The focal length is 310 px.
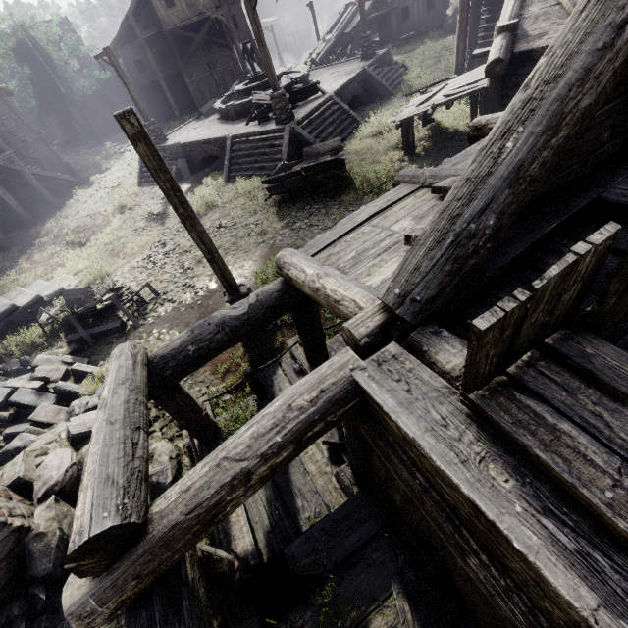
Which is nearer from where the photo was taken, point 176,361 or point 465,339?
point 465,339

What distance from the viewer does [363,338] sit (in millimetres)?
2232

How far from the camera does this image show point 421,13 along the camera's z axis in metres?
27.0

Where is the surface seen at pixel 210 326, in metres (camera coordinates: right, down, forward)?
(-1.36, 0.16, 4.13)

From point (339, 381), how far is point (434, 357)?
629 millimetres

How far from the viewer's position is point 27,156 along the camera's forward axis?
2278cm

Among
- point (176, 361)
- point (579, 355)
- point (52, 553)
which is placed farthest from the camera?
point (52, 553)

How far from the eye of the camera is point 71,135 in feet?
132

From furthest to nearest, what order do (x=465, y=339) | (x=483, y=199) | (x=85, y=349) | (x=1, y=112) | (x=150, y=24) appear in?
(x=150, y=24) > (x=1, y=112) > (x=85, y=349) > (x=465, y=339) > (x=483, y=199)

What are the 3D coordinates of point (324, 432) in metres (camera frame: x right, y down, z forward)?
(0.07, 0.81, 2.16)

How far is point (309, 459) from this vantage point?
4984 mm

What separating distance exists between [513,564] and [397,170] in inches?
478

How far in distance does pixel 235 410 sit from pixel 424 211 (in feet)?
15.6

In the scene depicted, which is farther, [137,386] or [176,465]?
[176,465]

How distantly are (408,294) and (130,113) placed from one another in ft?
15.9

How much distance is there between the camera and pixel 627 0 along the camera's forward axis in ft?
5.39

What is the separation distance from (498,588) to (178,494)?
1890mm

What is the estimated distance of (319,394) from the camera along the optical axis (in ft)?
6.89

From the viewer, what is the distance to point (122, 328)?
30.3 feet

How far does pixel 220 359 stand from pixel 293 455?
5658 mm

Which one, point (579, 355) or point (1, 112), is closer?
point (579, 355)

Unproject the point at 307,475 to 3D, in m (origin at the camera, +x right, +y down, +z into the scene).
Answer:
(-0.10, 2.48, 4.82)

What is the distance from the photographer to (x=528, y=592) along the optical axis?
1.41m
